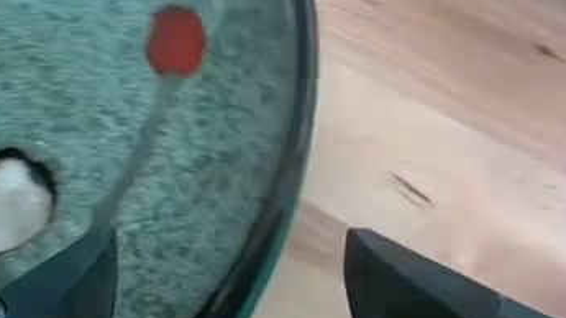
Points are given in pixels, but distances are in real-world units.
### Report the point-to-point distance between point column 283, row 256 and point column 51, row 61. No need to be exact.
9 cm.

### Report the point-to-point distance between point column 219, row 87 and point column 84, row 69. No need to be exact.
4 cm.

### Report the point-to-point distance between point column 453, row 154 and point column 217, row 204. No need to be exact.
7 cm.

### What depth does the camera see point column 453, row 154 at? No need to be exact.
16 cm.

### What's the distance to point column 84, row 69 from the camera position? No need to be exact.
16 cm.

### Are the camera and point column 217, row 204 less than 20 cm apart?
Yep.

